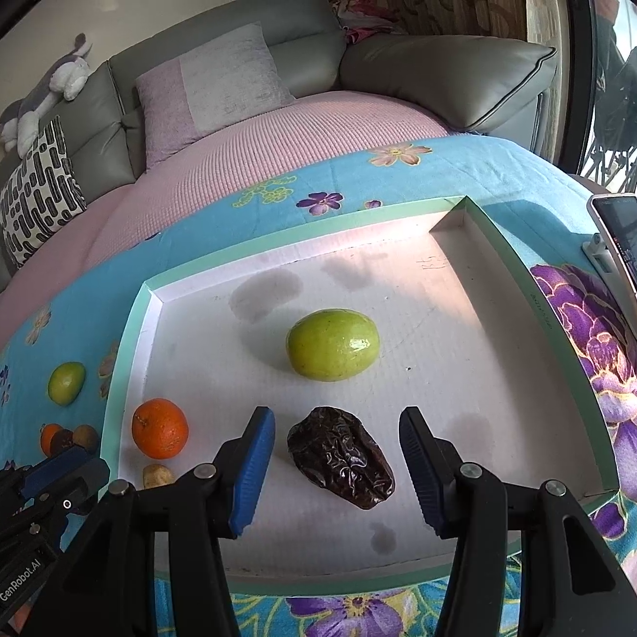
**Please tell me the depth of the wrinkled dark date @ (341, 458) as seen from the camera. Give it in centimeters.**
12.5 centimeters

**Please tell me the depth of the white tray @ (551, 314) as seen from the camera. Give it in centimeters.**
13.9 centimeters

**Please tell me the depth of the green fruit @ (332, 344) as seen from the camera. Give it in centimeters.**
15.0 centimeters

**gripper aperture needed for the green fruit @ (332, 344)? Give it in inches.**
1.9 inches

